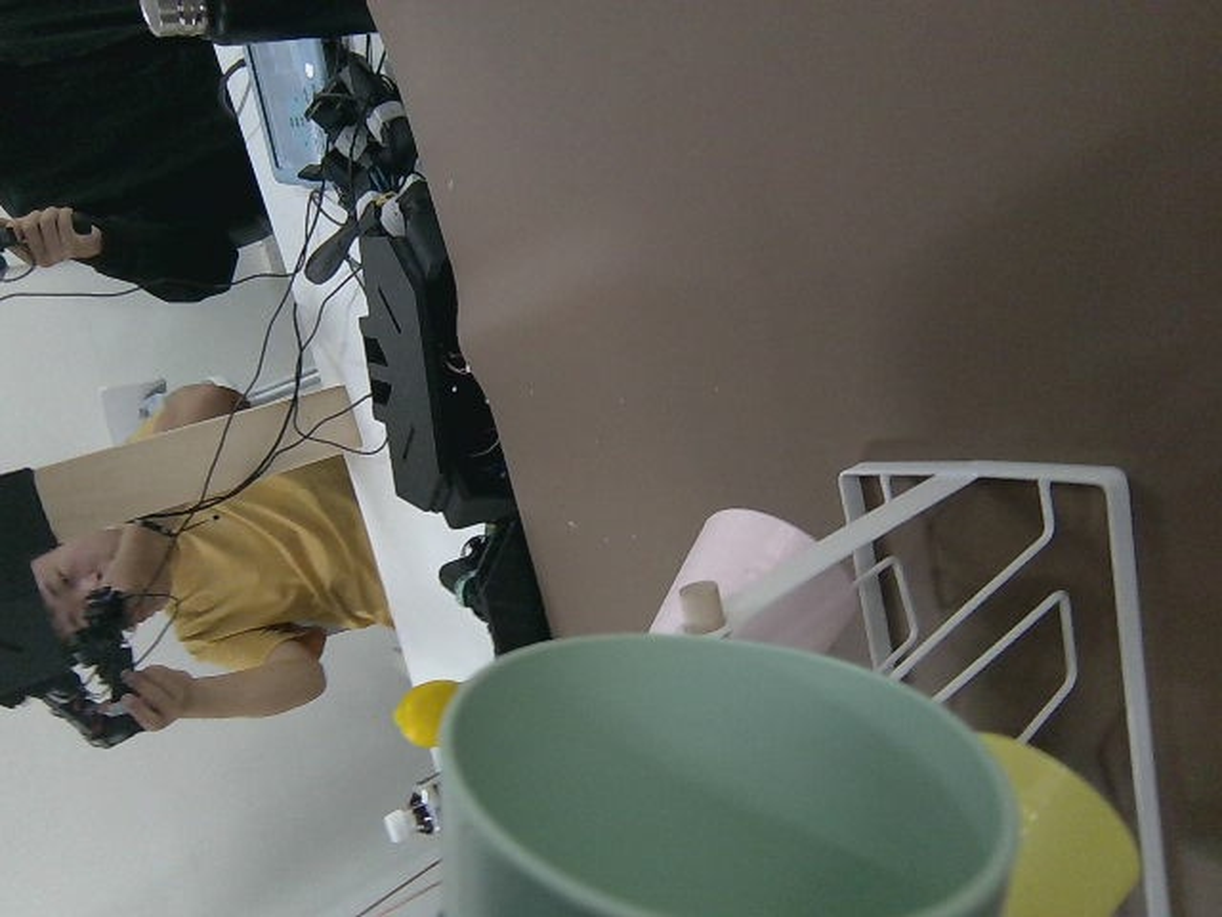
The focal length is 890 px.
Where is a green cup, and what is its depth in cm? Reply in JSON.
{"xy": [642, 774], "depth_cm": 16.3}
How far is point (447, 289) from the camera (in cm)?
72.6
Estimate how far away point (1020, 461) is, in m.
0.379
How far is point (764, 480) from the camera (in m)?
0.506
